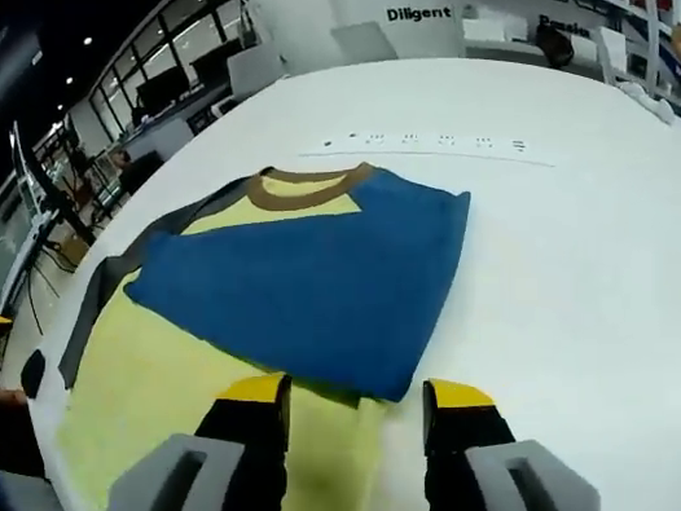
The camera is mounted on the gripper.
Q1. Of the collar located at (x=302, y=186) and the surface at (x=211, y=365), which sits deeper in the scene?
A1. The collar located at (x=302, y=186) is more distant.

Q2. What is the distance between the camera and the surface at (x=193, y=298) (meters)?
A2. Around 0.197 m.

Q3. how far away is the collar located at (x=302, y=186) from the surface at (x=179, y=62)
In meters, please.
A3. The distance is about 4.424 m.

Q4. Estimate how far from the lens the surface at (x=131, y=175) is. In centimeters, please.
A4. It's 194.9 cm away.

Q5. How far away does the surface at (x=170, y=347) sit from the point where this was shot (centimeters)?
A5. That's 17.6 cm.

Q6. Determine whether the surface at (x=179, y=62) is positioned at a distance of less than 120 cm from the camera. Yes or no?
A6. No.

